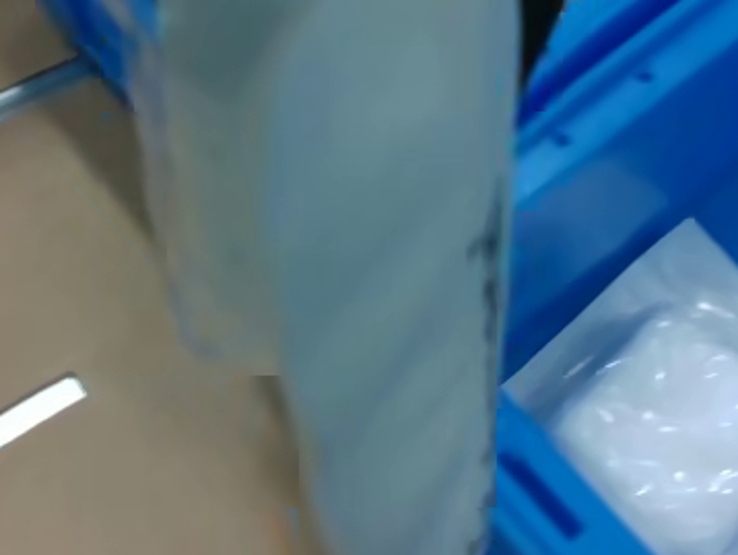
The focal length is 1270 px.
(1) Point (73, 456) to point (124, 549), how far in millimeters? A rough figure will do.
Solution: 26 mm
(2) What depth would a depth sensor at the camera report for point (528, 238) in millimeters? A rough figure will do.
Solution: 248 mm
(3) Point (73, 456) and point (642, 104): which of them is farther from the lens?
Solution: point (73, 456)
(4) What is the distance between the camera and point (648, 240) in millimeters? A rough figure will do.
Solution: 342 mm
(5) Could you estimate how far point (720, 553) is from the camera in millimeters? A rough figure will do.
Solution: 302 mm
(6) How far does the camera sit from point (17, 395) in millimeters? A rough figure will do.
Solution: 307 mm
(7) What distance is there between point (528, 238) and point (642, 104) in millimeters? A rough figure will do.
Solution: 34 mm
